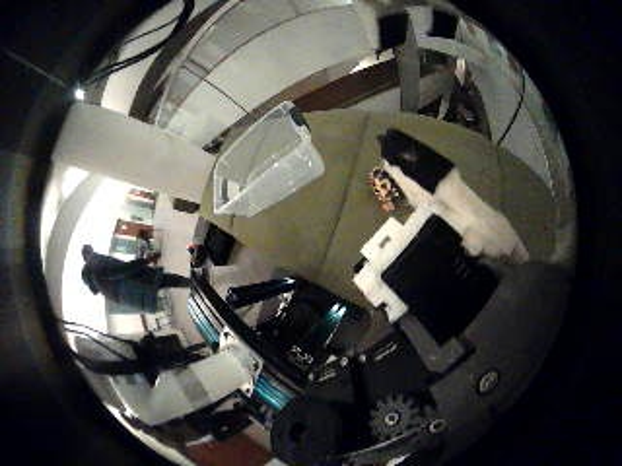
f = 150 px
In this photo, of pixel (376, 105) and pixel (243, 237), the more distant one is pixel (376, 105).
The small spotted toy at (383, 189) has a depth from the camera of 35.5 centimeters.
Between pixel (323, 162) and pixel (370, 171), the greater distance from the camera belongs to pixel (323, 162).
Seen from the camera, pixel (212, 232) lies at a depth of 152.0 centimeters.
Looking through the camera, pixel (278, 154) is about 65.2 centimeters away.
